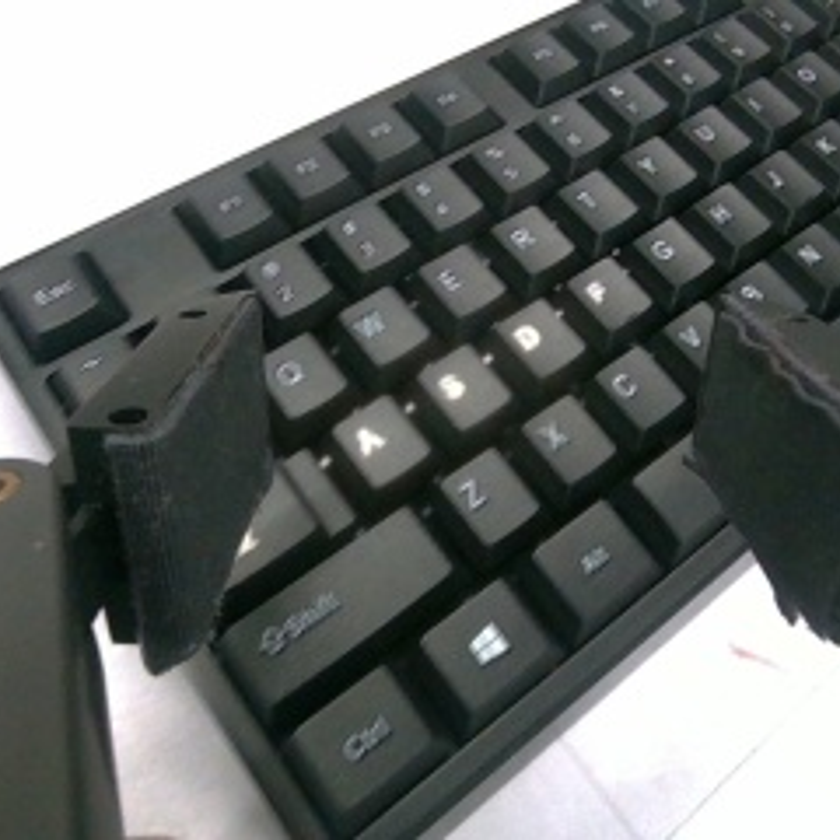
**The camera defines the axes x right, y down, z forward. What's the position of the Shift key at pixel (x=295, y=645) relative to it in cm?**
[-2.1, 3.6, 11.8]

